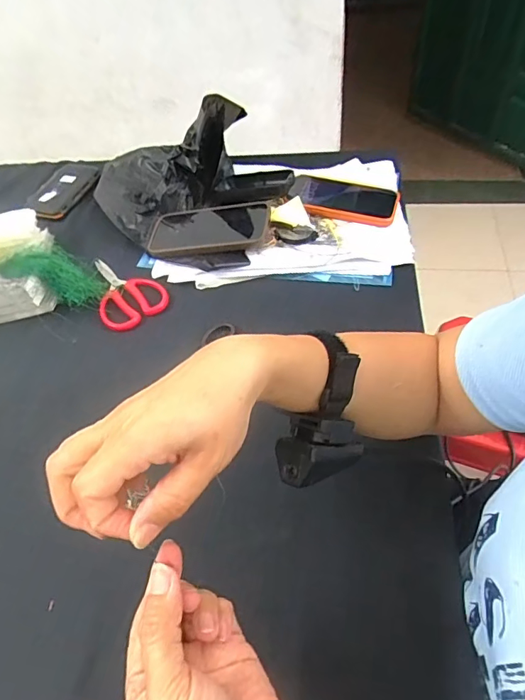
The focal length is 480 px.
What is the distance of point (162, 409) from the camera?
0.826ft

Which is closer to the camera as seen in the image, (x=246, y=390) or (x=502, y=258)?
(x=246, y=390)

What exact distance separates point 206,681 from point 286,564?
0.171m

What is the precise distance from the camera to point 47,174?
789 mm

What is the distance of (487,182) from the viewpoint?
192.2 cm

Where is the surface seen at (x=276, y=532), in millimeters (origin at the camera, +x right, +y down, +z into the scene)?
(12, 157, 413)

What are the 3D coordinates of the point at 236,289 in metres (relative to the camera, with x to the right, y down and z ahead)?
(-0.032, -0.076, 0.597)

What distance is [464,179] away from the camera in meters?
1.936

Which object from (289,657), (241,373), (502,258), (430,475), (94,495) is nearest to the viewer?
(94,495)

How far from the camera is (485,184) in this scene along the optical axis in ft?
6.301

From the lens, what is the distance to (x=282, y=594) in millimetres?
386

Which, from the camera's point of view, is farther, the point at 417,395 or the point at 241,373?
the point at 417,395

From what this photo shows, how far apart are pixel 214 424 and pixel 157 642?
4.31 inches

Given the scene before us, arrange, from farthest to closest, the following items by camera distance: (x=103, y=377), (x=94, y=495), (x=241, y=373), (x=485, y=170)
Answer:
1. (x=485, y=170)
2. (x=103, y=377)
3. (x=241, y=373)
4. (x=94, y=495)

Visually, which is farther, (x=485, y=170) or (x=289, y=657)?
(x=485, y=170)

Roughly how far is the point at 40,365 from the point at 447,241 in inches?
60.50

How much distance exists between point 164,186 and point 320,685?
1.995 ft

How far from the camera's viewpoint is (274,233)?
0.634 meters

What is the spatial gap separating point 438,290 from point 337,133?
632 mm

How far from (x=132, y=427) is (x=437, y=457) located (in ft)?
0.945

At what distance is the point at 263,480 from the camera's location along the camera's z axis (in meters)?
0.421

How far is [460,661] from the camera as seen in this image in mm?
372

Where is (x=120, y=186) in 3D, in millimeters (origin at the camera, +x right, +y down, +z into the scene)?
(-217, -250, 730)
